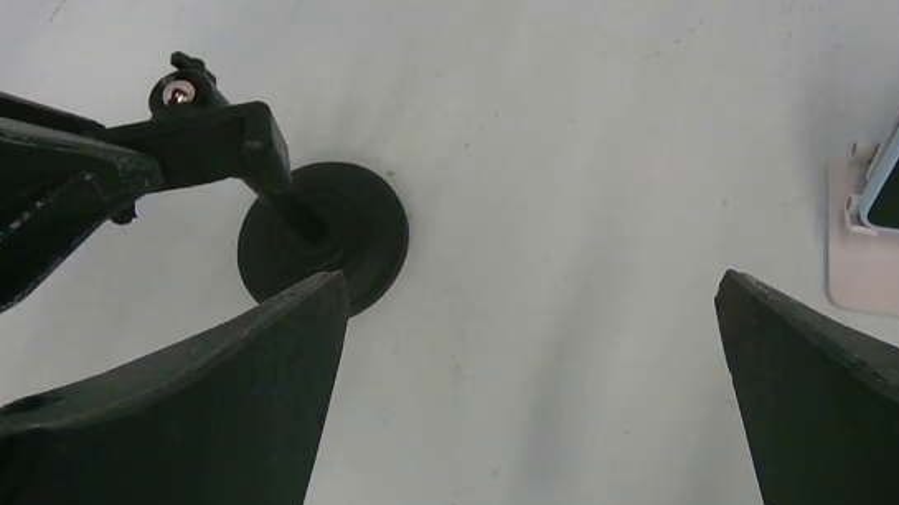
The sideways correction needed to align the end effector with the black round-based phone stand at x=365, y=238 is 0.108 meters left.
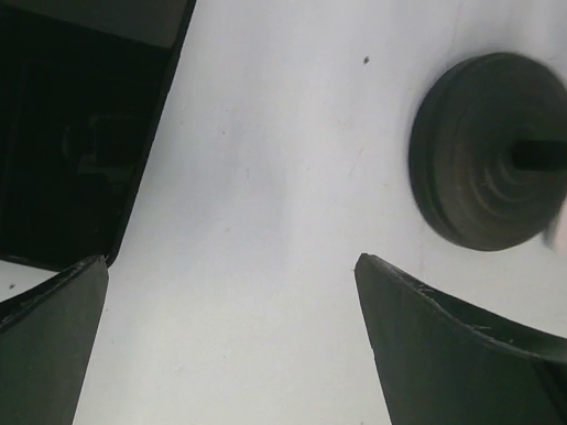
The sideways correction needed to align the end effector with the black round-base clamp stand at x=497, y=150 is 0.141 meters right.
